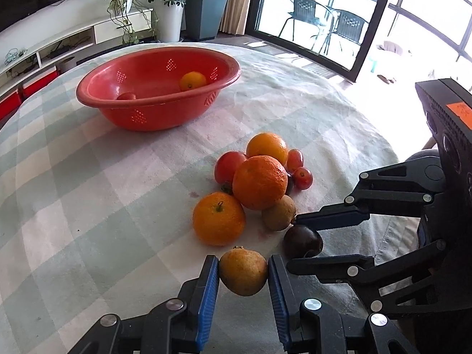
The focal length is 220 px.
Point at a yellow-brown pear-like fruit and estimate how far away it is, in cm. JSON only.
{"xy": [243, 271], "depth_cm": 11.0}
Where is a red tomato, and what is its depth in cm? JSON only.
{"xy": [228, 164], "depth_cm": 17.7}
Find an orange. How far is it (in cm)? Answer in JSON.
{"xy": [191, 80], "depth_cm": 24.8}
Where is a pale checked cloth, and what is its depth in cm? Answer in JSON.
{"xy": [70, 191], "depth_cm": 16.5}
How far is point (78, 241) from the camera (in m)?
0.142
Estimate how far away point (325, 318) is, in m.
0.069
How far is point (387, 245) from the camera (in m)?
0.178
